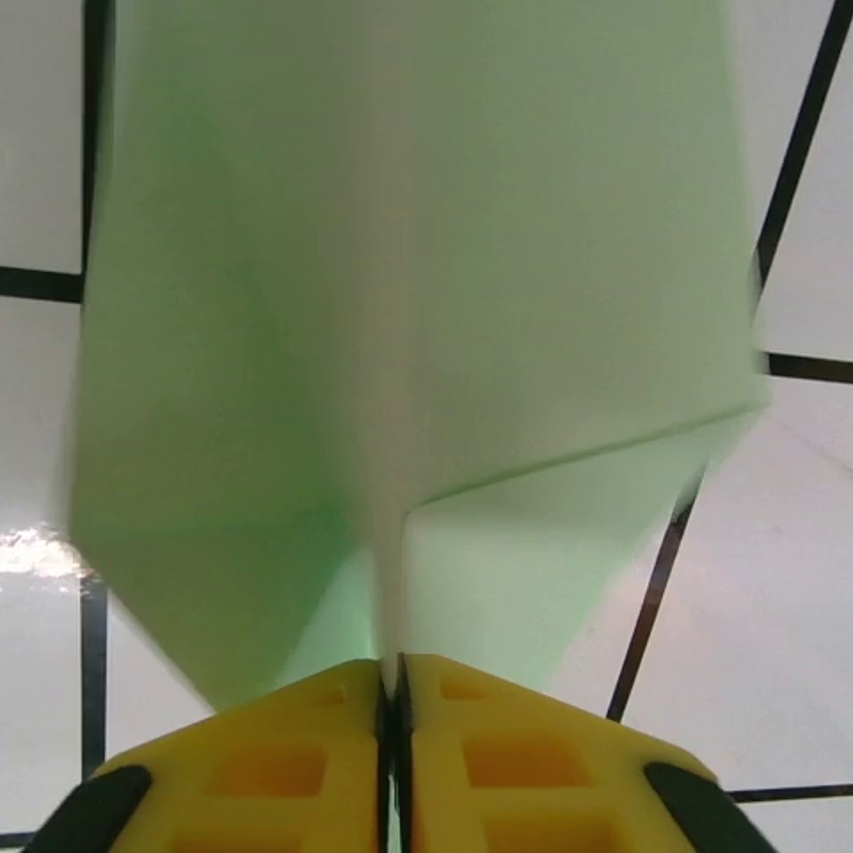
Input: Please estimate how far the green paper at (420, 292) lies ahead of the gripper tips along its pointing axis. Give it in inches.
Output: 1.3
